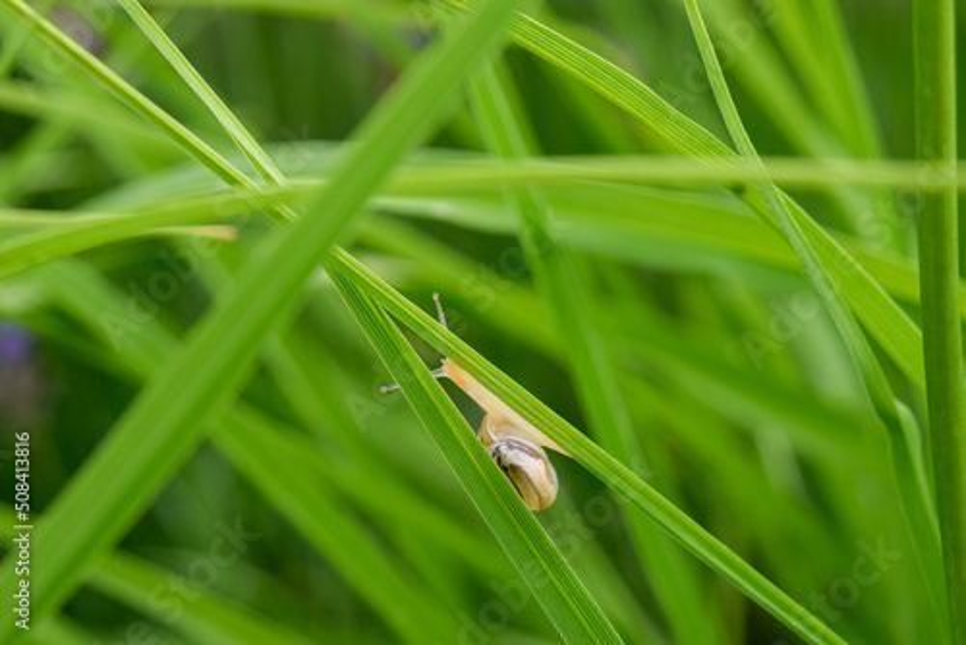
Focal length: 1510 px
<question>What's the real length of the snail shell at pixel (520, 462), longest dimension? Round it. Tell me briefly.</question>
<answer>0.01 m end to end.</answer>
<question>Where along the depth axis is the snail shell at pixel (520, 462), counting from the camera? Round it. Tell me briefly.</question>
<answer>Somewhere near 0.14 m.</answer>
